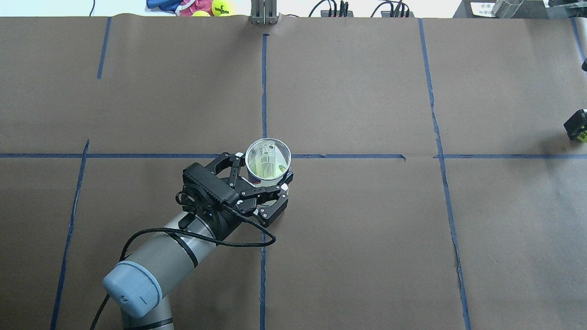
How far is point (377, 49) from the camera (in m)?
1.01
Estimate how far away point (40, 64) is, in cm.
97.8
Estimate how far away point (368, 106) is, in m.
0.94
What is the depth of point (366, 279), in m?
0.80
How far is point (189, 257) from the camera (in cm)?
55.9
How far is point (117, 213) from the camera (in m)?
0.85
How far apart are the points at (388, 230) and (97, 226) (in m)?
0.61
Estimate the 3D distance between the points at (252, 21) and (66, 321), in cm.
81.4
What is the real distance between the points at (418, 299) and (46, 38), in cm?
108.0
